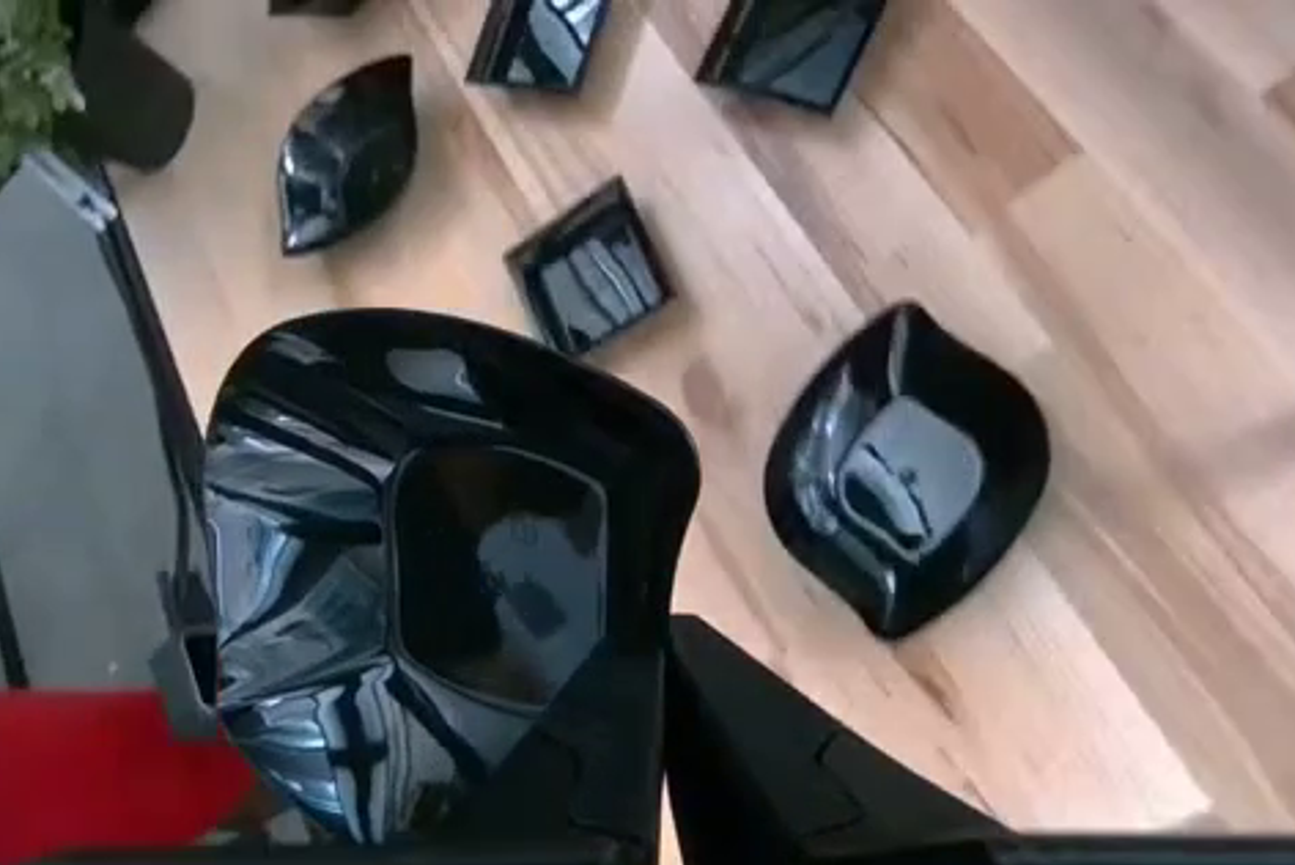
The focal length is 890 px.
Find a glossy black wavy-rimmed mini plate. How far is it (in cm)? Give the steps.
Pixel: (906, 476)
Endpoints: (812, 569), (999, 368)
Apparent span = √((999 - 812)² + (569 - 368)²) = 275 px
True span ≈ 8.8 cm
Depth = focal length × true span / apparent span = 890 × 8.8 / 275 = 28.5 cm
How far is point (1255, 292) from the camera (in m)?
0.270
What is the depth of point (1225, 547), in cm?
26.7
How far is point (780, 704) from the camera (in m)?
0.079
